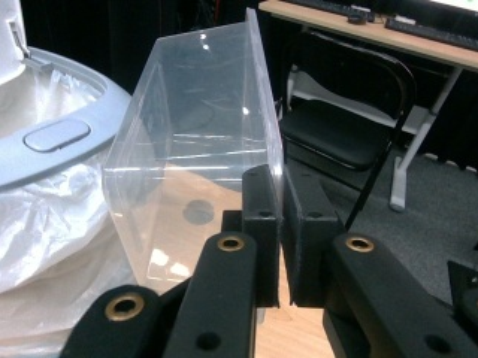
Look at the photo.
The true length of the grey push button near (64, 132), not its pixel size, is 3.8cm.
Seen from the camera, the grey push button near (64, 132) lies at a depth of 21.2cm.
